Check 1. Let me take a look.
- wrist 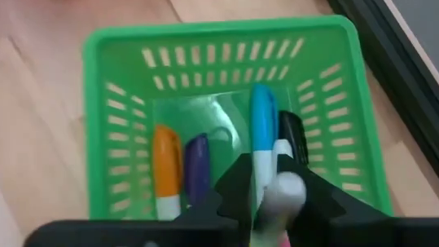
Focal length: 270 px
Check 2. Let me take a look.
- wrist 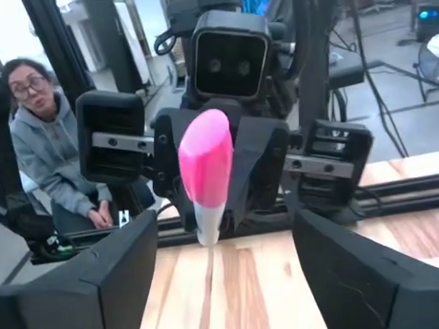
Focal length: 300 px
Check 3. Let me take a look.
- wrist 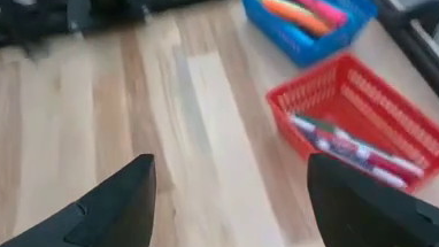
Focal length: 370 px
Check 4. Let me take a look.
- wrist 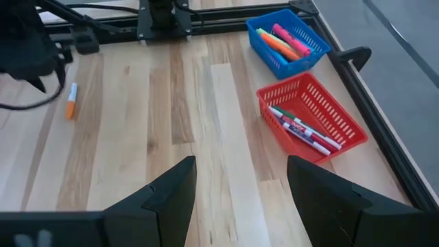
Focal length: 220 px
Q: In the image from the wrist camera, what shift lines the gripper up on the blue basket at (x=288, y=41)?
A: 13.7 centimetres to the right, then 5.5 centimetres up
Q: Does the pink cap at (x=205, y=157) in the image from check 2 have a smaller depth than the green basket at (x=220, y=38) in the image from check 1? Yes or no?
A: yes
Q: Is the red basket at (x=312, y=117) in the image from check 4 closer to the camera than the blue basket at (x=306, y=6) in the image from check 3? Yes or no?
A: yes
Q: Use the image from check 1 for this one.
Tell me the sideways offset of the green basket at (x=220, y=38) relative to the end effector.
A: 1.8 centimetres to the left
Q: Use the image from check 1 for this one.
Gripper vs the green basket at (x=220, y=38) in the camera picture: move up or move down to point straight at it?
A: up
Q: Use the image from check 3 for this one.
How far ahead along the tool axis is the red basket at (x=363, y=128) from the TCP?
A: roughly 27.7 centimetres
